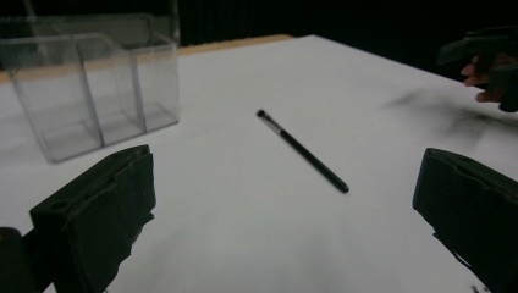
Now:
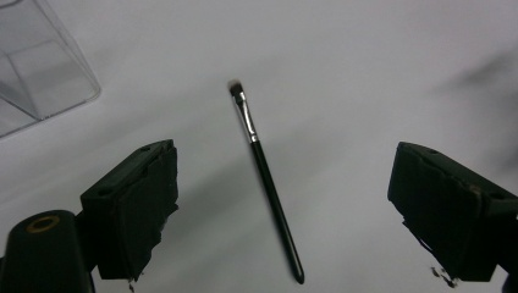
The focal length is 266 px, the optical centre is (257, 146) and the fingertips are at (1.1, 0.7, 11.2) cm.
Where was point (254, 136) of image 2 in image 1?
[280, 129]
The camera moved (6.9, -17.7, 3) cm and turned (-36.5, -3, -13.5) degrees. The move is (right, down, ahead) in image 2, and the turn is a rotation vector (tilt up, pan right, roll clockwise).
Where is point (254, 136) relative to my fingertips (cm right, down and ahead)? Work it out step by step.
Match in image 1: (280, 129)
Lens distortion: small
Without the rotation = (280, 129) rotated by (36.5, 3, 13.5) degrees = (332, -66)
Shift in y = -66 - 136 = -202 px
Pixels from centre = -66 - 146 = -212 px
Depth = (focal length · move down - pixels from centre · move ahead) / shift = (266 · (-17.7) - (-212) · 3) / (-202) = (-4708.2 - (-636)) / (-202) = -4072.2 / (-202) = 20.2 cm
Right of the camera = (x - centre x) · depth / focal length = (254 - 257) · 20.2 / 266 = -0.2 cm
Down from the camera = (y - centre y) · depth / focal length = (136 - 146) · 20.2 / 266 = -0.8 cm
Offset = (right, down, depth) - fingertips = (-0.2, -0.8, 20.2) - (1.1, 0.7, 11.2) = (-1.3, -1.5, 9.0) cm
Would closing now pinch that exact spot? no
